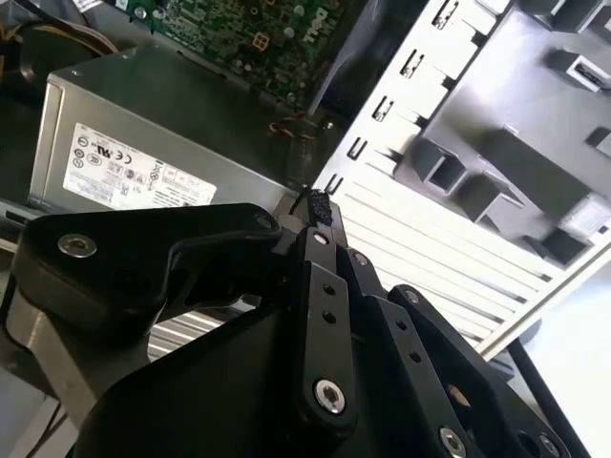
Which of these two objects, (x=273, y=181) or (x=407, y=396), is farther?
(x=273, y=181)

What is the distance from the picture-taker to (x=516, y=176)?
1.014 feet

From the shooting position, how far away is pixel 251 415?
6.1cm

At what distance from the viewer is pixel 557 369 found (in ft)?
5.911

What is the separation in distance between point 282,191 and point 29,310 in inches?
6.01

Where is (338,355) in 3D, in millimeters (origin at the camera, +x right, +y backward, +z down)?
(7, -72, 24)

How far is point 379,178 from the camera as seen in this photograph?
380mm

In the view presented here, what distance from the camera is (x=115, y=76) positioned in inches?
8.47

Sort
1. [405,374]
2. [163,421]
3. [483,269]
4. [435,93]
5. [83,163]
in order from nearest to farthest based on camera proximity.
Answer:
[163,421]
[405,374]
[83,163]
[435,93]
[483,269]

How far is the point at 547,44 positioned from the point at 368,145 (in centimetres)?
24.0

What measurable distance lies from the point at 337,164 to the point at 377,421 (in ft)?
0.447

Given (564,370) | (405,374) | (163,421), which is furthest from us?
(564,370)

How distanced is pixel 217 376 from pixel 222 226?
0.042 m

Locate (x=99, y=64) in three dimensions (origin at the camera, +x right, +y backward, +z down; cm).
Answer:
(-11.9, -21.7, -9.5)

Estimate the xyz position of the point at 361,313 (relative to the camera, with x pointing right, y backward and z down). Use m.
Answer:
(0.015, -0.099, 0.022)

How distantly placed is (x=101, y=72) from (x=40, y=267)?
0.608ft

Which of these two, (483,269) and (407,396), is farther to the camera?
(483,269)

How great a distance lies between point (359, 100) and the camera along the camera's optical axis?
18.2 centimetres

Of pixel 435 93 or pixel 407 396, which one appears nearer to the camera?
pixel 407 396

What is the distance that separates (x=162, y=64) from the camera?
27.6 centimetres

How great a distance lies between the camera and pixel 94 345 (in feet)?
0.219

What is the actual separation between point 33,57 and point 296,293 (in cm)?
36.0

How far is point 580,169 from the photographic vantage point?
0.366 metres
